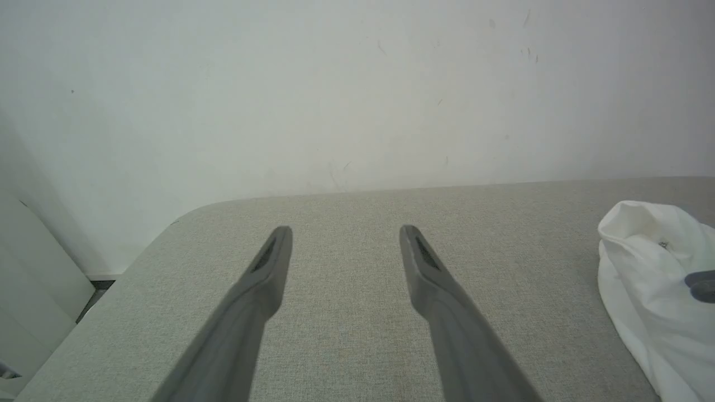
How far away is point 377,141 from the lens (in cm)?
61.0

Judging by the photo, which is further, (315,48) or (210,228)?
(315,48)

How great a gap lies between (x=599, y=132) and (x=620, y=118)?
5.0 cm

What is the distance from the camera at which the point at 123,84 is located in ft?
1.798

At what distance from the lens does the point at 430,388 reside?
20.6 cm

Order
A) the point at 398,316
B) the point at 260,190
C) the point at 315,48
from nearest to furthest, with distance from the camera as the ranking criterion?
the point at 398,316
the point at 315,48
the point at 260,190

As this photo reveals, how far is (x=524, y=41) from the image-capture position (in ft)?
1.665

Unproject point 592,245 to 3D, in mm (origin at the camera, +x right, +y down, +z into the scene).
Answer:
(277, 61, 307)

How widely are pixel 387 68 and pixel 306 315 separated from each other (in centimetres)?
46.6

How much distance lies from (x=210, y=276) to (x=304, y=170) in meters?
0.350

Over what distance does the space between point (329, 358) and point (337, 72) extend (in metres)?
0.490

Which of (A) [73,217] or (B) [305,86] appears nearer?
(B) [305,86]

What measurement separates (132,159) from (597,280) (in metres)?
0.867

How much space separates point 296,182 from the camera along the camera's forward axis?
663mm

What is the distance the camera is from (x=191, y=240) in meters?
0.410

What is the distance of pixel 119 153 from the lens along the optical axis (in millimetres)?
621

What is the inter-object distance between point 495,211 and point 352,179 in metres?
0.345

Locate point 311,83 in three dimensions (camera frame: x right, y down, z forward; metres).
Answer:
(-0.088, -0.222, 0.551)

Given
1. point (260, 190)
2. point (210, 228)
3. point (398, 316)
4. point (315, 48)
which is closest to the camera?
point (398, 316)

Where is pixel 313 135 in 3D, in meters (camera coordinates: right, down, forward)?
(-0.091, -0.127, 0.605)

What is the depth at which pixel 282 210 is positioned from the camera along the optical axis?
46.2 cm

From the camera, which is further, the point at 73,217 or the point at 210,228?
the point at 73,217

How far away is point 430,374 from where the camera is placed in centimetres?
21.5
